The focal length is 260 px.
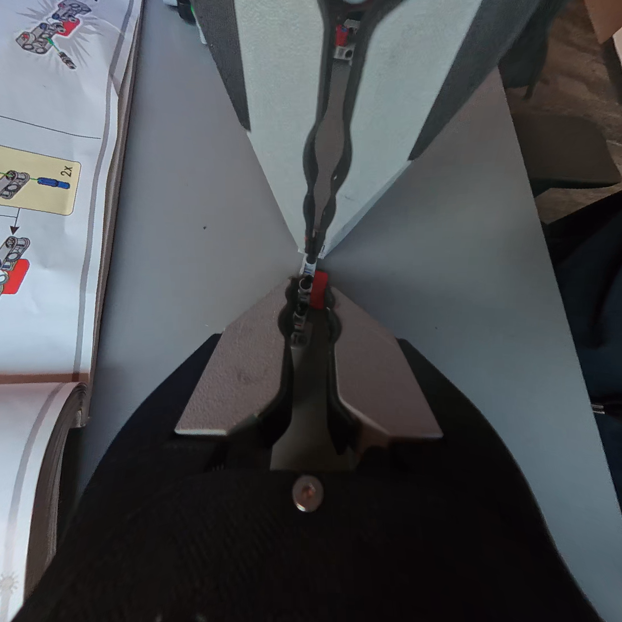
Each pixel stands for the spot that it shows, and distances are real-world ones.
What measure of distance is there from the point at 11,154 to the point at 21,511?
0.486 ft

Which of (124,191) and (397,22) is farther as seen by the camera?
(124,191)

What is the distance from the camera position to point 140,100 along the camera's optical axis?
15.4cm

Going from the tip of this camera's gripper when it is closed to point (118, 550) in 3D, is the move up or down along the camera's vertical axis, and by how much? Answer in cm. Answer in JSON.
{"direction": "down", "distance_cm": 5.4}

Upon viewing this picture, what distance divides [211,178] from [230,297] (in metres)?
0.074

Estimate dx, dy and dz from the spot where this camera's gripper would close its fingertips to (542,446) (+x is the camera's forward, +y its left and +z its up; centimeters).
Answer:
(2.1, -15.4, -10.5)

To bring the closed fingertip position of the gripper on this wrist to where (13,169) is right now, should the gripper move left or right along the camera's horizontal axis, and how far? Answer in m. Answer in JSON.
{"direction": "left", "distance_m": 0.136}

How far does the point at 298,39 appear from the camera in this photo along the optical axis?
2.89 inches

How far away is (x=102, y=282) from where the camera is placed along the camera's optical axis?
12.4cm

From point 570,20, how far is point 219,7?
3317mm

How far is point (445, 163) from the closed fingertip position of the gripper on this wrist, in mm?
162

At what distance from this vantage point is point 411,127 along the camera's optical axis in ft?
0.285

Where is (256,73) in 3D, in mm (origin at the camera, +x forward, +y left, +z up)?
(80, 17, 73)

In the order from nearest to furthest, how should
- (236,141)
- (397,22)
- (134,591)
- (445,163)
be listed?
(134,591) < (397,22) < (236,141) < (445,163)

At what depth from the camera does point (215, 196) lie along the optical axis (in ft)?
0.502

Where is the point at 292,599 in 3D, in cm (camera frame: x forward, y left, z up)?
(3.8, 0.3, -4.2)

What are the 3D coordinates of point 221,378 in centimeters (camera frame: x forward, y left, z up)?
(7.9, 2.7, -2.0)

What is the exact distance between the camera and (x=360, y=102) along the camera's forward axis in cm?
8.3

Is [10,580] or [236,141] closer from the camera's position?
[10,580]

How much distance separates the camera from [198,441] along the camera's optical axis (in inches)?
2.47

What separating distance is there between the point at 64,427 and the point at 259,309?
84 mm

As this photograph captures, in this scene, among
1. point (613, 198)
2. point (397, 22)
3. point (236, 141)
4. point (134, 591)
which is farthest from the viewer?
point (613, 198)

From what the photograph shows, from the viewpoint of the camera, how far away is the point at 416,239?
186 millimetres

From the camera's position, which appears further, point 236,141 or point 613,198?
point 613,198

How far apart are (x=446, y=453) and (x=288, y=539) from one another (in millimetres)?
39

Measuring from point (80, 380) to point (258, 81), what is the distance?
0.446 feet

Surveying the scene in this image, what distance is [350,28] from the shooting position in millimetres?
167
